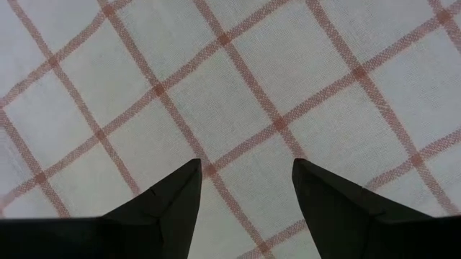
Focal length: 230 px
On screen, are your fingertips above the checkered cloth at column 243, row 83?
no

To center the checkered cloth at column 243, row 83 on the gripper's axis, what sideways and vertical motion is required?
left by 0.1 in; up by 1.2 in

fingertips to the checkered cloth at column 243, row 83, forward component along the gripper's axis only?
2.2 in

